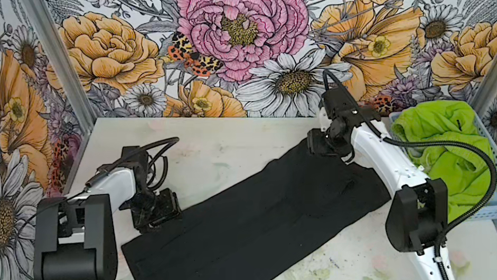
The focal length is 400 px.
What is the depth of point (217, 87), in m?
1.178
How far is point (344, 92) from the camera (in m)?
0.906
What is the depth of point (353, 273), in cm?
92.6
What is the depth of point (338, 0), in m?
0.978
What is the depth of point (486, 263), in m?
0.948
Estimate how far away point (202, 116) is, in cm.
127.0
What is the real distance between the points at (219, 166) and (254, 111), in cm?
23.7
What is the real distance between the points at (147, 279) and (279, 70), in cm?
64.7
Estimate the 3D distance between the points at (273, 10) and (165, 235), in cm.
61.9
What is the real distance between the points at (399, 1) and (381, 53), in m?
0.146
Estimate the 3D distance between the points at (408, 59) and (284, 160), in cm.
44.2
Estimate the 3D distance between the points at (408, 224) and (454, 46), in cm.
62.8
